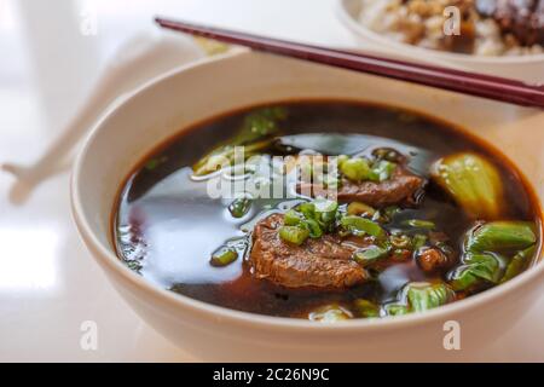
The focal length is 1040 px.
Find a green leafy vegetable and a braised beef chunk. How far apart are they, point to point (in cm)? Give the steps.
Green leafy vegetable: at (243, 138), depth ≈ 42.3 cm
Braised beef chunk: at (375, 190), depth ≈ 38.3 cm
Gap in the image plane ≈ 5.4 cm
Depth gap = 42.3 - 38.3 = 4.0 cm
Distance = √(gap in the image plane² + depth gap²) = √(5.4² + 4.0²) = 6.7 cm
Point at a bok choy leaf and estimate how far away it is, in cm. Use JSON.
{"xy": [472, 184], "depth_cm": 39.1}
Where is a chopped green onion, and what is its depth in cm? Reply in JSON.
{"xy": [362, 226], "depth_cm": 37.0}
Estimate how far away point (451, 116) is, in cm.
42.6
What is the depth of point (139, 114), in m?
0.407
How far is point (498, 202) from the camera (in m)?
0.384
